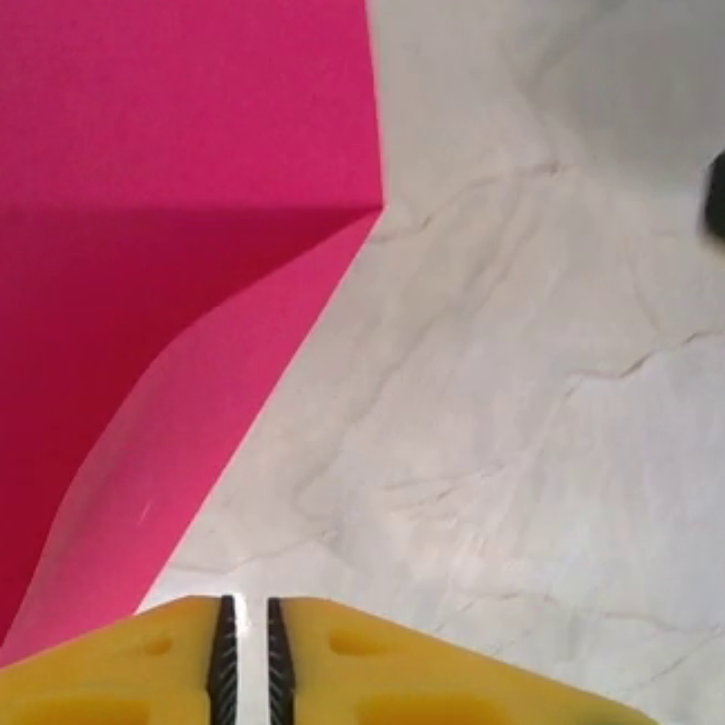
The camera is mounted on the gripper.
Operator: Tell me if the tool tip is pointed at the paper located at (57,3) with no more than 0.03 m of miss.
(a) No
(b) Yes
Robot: a
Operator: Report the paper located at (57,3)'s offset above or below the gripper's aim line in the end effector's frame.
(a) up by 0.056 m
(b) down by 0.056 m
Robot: a
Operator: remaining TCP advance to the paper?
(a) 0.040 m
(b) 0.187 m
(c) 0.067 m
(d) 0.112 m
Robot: c
